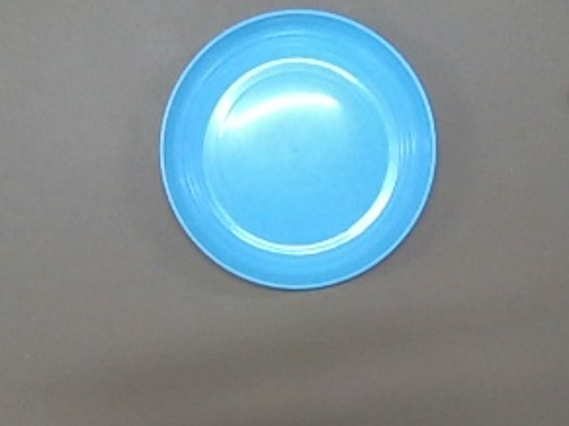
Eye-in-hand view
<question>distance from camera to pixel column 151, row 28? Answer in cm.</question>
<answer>Around 56.4 centimeters.</answer>
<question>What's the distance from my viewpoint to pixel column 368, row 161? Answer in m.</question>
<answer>That's 0.569 meters.</answer>
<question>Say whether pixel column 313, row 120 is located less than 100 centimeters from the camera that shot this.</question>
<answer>yes</answer>
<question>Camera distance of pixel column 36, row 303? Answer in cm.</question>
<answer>About 57.0 centimeters from the camera.</answer>
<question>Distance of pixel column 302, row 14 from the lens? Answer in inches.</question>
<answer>Maybe 21.6 inches.</answer>
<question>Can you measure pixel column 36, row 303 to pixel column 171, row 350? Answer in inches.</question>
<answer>~4.3 inches</answer>
